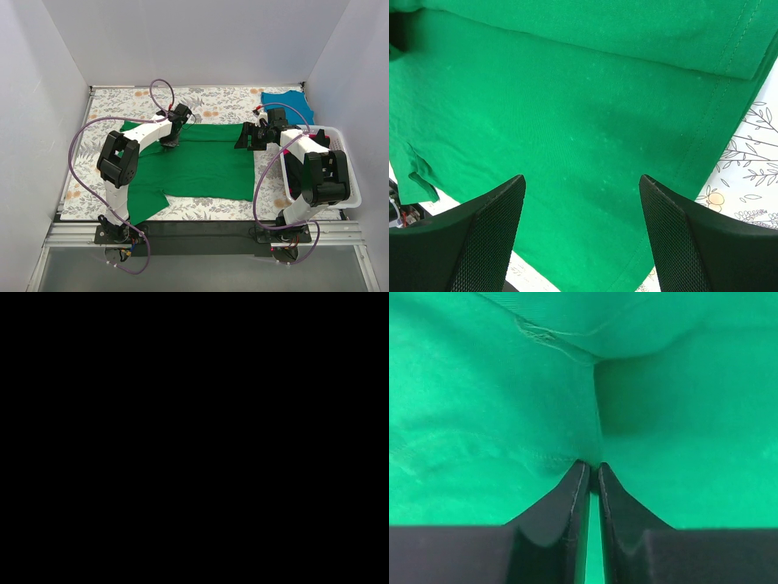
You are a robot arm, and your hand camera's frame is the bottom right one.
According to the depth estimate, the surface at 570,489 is 0.106 meters from the camera.
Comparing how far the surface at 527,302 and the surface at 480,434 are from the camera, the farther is the surface at 480,434.
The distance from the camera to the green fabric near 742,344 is 0.136 meters.
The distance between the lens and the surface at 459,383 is 0.178 meters.
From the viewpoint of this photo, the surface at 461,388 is 0.179 meters away.
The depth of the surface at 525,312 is 0.153 meters.
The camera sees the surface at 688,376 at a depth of 0.149 meters.
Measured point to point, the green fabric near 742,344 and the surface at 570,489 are 0.092 meters apart.
